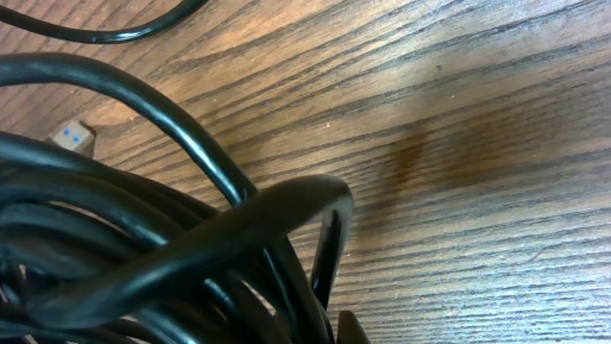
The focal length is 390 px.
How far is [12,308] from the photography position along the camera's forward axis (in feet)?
0.28

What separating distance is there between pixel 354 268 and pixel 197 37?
10.2cm

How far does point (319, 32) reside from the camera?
12.6cm

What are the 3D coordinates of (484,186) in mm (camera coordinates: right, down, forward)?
(55, 4, 114)

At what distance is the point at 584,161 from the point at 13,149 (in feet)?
0.44

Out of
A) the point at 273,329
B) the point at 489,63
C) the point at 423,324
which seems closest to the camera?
the point at 273,329

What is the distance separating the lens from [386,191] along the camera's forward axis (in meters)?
0.13

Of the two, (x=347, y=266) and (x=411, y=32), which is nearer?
(x=411, y=32)

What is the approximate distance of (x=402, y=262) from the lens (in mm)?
131

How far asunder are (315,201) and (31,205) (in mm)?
51

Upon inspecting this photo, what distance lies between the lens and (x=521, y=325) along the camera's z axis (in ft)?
0.39

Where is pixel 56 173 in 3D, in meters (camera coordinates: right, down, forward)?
(-0.044, 0.000, 0.071)

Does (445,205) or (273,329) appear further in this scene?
(445,205)

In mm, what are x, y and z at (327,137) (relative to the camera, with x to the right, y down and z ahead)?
(8, -12, 133)

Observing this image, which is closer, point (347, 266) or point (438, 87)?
point (438, 87)

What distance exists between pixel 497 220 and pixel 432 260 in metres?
0.03

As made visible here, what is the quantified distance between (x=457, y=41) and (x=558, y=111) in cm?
3.4

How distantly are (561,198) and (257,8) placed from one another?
0.11 m

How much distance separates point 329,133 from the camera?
13.2 centimetres

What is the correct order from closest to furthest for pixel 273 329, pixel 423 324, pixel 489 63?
1. pixel 273 329
2. pixel 489 63
3. pixel 423 324

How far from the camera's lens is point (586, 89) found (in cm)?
9.7

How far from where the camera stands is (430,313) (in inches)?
5.13

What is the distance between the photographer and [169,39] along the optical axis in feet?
0.50
